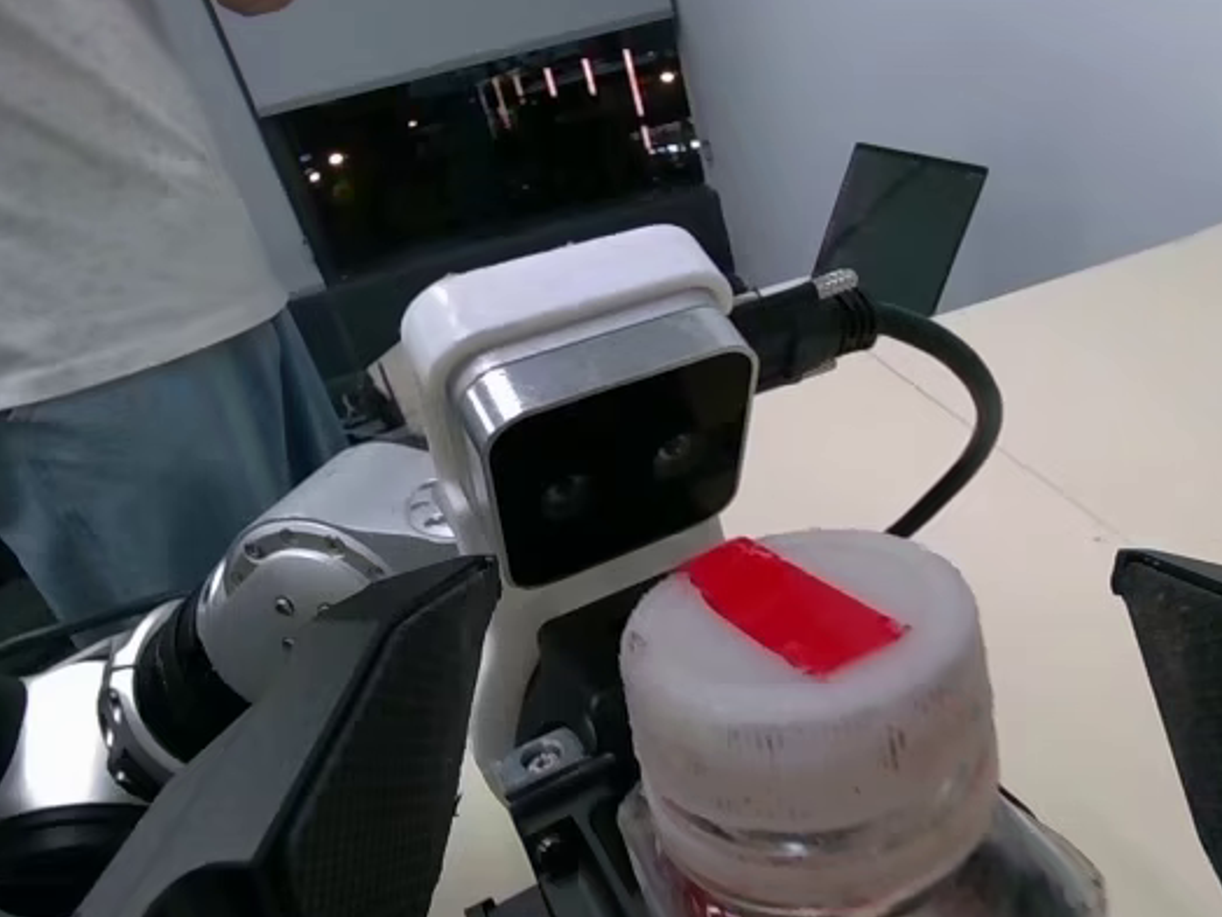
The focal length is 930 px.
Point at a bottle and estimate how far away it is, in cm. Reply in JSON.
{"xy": [838, 869], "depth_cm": 8.3}
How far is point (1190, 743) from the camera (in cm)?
8.9
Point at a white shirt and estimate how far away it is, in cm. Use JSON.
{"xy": [124, 264], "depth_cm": 73.9}
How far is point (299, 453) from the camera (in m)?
0.884
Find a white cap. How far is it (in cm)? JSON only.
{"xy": [864, 764], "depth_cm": 7.9}
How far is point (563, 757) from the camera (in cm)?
14.0
